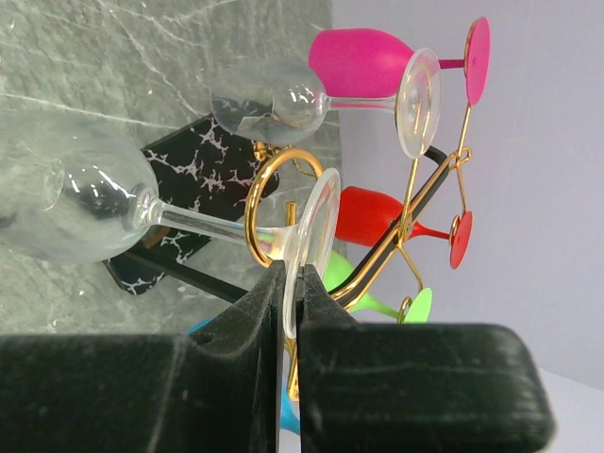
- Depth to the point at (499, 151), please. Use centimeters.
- 53.6 cm
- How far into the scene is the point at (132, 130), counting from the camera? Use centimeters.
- 39.0 cm
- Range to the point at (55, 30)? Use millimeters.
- 320 mm
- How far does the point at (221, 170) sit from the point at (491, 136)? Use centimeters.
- 38.6 cm
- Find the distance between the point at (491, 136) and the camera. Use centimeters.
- 53.6 cm
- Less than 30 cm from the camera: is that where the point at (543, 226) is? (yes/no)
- no
